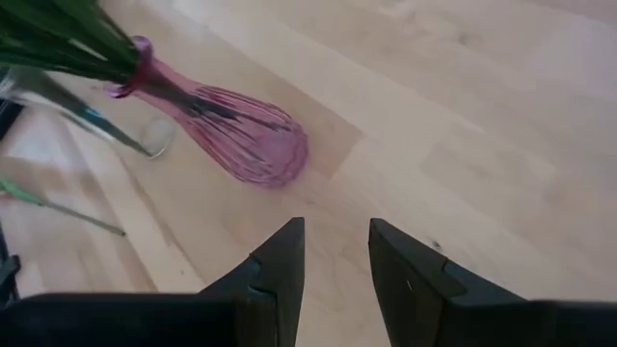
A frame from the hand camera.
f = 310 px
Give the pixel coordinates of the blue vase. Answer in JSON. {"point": null}
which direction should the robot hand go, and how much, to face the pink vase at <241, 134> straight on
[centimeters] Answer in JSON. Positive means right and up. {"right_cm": -5.9, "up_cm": 0.6}
